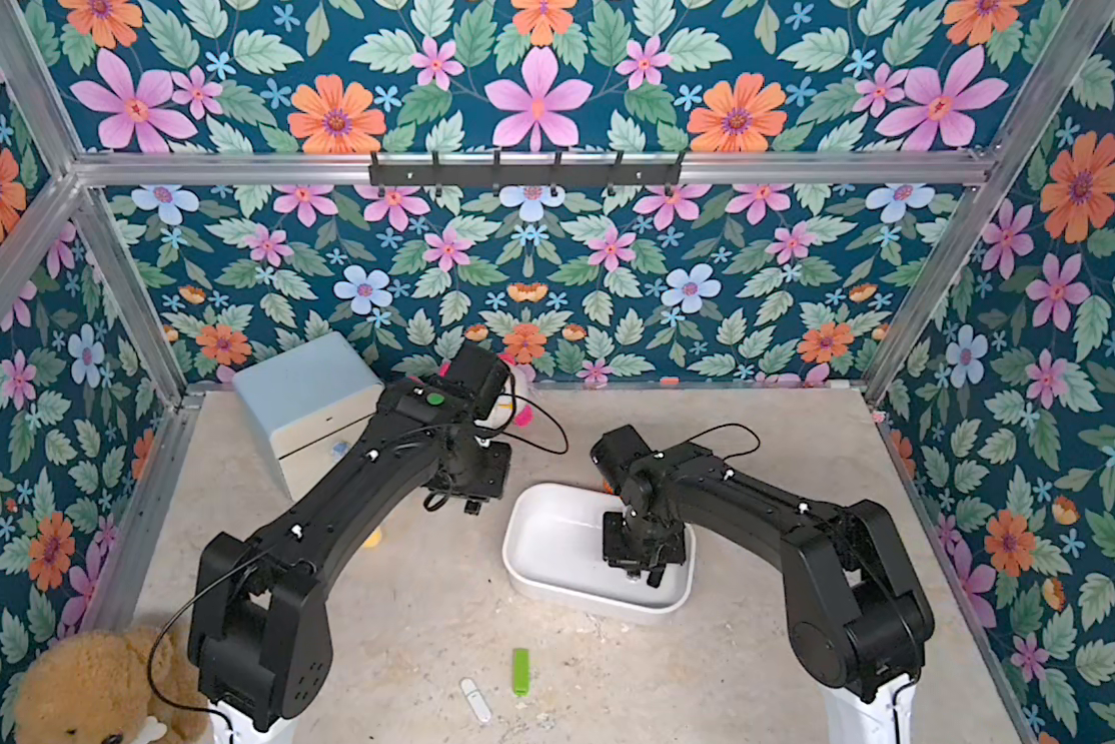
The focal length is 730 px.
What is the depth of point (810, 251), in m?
1.078
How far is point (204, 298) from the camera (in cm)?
113.8
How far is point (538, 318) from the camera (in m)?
1.170
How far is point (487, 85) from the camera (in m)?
0.886
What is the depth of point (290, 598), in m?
0.503
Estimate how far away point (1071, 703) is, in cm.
86.4
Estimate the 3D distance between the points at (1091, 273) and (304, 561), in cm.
91.4
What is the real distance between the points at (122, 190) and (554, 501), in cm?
72.3
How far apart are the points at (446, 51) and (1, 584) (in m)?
0.809
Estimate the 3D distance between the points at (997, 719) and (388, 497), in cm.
81.0
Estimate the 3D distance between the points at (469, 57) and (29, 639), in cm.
88.5
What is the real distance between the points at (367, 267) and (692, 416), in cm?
56.7
